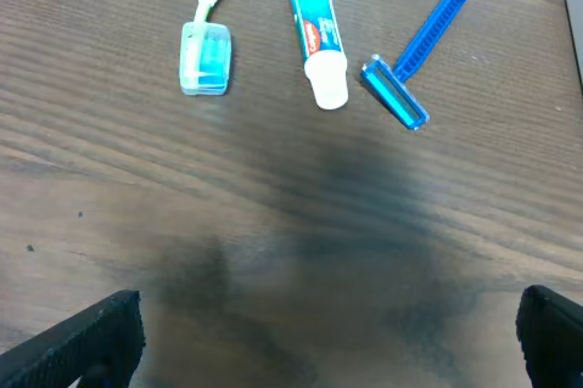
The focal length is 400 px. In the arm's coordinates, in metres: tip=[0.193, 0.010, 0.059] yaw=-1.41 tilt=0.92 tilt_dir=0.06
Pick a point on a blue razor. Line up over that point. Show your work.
Blue razor: pixel (386, 79)
Where the gripper would land: (295, 330)
Offset right in the picture ≈ 0.042 m
Offset up in the picture ≈ 0.123 m
Picture right, in the arm's axes = (cos(yaw), sin(yaw)) = (cos(-1.41), sin(-1.41)) = (0.160, -0.987)
Picture up, in the arm's axes = (-sin(yaw), cos(yaw)) = (0.987, 0.160)
Move = offset right · picture right + offset up · picture up = 0.042 · (0.160, -0.987) + 0.123 · (0.987, 0.160) = (0.128, -0.022) m
Target = tip + move = (0.193, 0.010) + (0.128, -0.022) = (0.321, -0.012) m
Length of the move = √(0.128² + (-0.022)²) = 0.130 m
Lined up already (within 0.02 m)? 0.130 ≥ 0.02, so no
